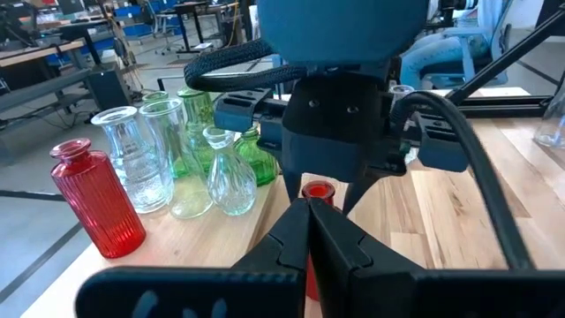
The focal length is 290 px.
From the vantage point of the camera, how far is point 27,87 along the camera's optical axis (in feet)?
9.610

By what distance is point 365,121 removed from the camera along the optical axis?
14.2 centimetres

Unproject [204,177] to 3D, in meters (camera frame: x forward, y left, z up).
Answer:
(0.384, 0.107, -0.021)

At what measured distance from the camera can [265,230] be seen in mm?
400

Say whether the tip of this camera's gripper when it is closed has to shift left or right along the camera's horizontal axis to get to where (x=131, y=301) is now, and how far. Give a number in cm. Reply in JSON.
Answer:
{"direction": "left", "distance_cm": 2.9}

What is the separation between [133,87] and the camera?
13.113ft

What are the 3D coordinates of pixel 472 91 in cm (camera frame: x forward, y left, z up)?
(58.4, -38.8, 14.5)

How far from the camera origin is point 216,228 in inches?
13.69

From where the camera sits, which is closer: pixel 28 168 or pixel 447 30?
pixel 447 30

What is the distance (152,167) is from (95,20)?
14.568ft

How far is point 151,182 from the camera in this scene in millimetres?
369

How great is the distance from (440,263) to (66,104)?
424.3cm

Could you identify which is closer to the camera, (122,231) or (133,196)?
(122,231)

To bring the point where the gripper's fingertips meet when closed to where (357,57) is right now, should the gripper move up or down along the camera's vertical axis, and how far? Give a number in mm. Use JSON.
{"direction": "up", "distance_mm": 57}

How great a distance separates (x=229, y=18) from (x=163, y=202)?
5844 mm

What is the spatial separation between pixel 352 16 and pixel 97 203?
303 mm

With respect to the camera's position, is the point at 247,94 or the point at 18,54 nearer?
the point at 247,94

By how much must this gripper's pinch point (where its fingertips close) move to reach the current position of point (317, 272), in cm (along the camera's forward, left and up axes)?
(-2.2, 0.0, -1.5)

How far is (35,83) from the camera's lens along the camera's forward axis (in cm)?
313.9

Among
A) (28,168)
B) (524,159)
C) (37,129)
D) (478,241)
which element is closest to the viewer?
(478,241)

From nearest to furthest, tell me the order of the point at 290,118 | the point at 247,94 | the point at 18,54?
the point at 290,118 < the point at 247,94 < the point at 18,54

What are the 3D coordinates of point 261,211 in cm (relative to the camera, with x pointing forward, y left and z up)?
(36.7, 2.9, -6.4)

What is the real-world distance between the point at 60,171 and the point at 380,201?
39.2 cm

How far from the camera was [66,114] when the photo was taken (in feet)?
11.672

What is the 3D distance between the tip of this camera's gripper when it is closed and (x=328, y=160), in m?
0.045

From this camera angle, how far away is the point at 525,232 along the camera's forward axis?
1.139ft

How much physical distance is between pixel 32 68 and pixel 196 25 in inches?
115.02
